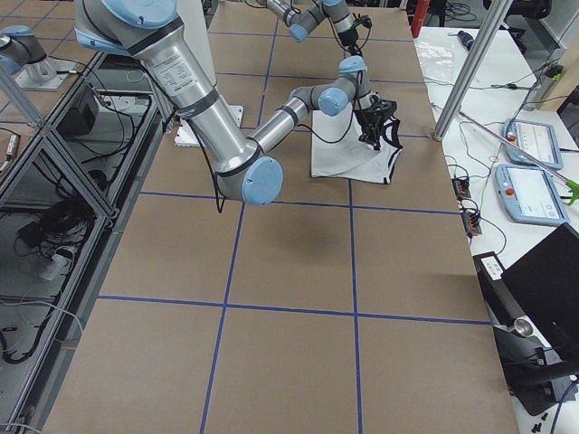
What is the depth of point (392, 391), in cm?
88.9
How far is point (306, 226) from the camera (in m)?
1.187
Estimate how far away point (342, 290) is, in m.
1.052
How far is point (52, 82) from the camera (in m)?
1.694
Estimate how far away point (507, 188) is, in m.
1.373
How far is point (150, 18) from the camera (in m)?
0.545
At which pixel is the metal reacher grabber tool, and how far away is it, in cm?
(574, 187), 131.9 cm
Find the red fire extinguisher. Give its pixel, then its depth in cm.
(419, 14), 203.0 cm
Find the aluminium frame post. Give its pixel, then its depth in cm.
(480, 54), 111.3 cm
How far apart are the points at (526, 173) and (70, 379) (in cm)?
183.8
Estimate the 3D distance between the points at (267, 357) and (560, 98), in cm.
186.5
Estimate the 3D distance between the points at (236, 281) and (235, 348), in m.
0.203
